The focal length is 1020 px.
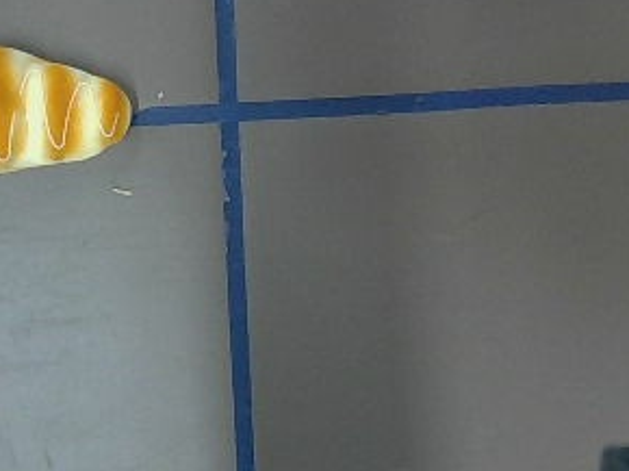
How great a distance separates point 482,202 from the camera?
0.549 meters

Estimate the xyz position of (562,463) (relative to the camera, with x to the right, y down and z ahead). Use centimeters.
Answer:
(13.5, 12.5, 57.1)

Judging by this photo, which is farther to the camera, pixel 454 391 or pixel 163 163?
pixel 454 391

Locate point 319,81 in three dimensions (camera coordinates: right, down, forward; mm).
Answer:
(2, -80, 530)

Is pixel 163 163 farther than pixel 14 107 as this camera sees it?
Yes

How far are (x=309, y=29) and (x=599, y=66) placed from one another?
155mm

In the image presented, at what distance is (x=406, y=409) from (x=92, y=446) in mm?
170

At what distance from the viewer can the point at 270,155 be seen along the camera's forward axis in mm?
531

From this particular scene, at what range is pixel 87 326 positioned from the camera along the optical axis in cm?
52.8

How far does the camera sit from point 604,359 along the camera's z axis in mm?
568

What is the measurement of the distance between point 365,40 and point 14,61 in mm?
179

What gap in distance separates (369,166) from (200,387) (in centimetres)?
14.8

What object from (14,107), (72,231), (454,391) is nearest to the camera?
(14,107)

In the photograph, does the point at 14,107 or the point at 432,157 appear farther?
the point at 432,157

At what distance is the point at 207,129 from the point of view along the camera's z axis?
0.525 m

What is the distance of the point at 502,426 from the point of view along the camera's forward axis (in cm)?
56.4

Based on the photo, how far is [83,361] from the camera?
530 millimetres

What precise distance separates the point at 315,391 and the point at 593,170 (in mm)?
189

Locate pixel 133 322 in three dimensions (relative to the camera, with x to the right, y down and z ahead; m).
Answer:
(-0.096, 0.046, 0.531)

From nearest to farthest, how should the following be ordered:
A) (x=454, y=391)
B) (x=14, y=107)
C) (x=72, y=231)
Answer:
(x=14, y=107) < (x=72, y=231) < (x=454, y=391)

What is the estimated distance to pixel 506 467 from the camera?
56.7cm

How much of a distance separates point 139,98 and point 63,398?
6.44 inches

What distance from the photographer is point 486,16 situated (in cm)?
53.8
